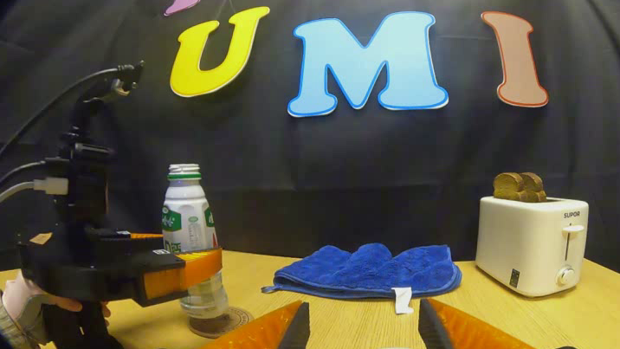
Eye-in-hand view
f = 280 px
- the spot at column 425, row 107 to the spot at column 374, row 326 dist (centimeters): 46.2
- distance from camera to the spot at column 326, row 259 (centimeters): 48.3
- more remote of the spot at column 374, row 326 and the spot at column 359, row 222: spot at column 359, row 222
- closest to lens, the spot at column 479, row 328 or the spot at column 425, row 107: spot at column 479, row 328
